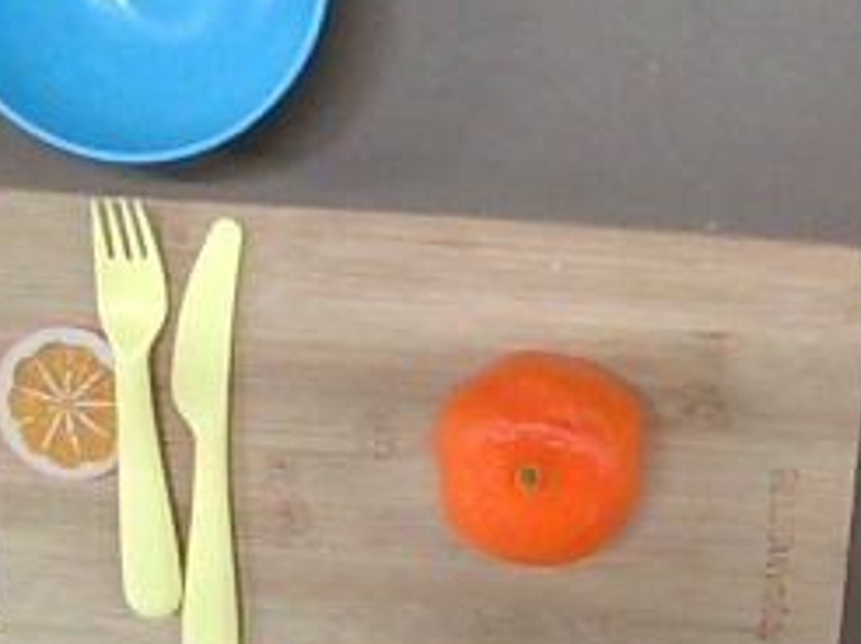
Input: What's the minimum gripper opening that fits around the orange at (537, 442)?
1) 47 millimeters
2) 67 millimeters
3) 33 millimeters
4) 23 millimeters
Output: 2
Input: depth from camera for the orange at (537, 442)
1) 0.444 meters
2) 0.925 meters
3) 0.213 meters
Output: 1
